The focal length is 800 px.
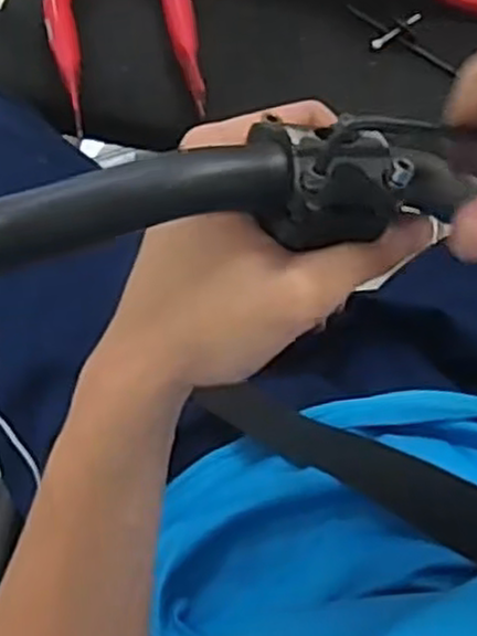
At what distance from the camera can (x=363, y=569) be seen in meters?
0.39

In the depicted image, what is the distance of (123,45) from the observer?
646 millimetres

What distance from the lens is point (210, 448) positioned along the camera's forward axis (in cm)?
48.0

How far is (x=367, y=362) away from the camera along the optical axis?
52.7cm

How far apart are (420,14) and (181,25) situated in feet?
0.67

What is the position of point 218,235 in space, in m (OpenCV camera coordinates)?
(-0.007, -0.029, 0.272)

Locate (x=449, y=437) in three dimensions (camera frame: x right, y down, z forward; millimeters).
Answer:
(113, 62, 451)

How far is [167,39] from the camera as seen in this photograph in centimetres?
65.2

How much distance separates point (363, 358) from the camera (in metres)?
0.53

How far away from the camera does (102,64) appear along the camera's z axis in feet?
2.09

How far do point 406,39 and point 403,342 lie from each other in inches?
11.21

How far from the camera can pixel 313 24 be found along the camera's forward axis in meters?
0.67

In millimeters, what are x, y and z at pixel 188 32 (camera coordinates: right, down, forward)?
(-41, -234, 631)

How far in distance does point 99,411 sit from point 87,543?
5.3 centimetres

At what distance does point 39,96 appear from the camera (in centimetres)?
62.9
